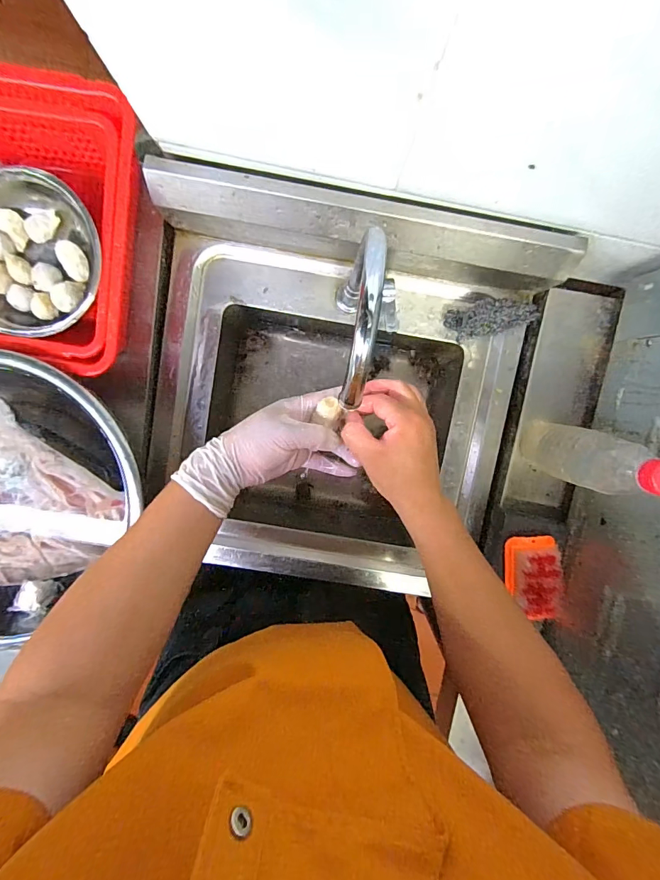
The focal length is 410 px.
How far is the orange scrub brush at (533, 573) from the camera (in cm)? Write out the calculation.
Opposite edges: (536, 535), (536, 622)
Physical size parallel to the image plane ≈ 11.3 cm
Apparent size = 622 − 535 = 87 px
Depth = focal length × physical size ÷ apparent size = 410 × 11.3 ÷ 87 = 53.3 cm
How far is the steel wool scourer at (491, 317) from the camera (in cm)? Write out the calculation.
Opposite edges: (446, 330), (535, 304)
Physical size parallel to the image plane ≈ 12.5 cm
Apparent size = √((535 − 446)² + (330 − 304)²) = 93 px
Depth = focal length × physical size ÷ apparent size = 410 × 12.5 ÷ 93 = 55.1 cm
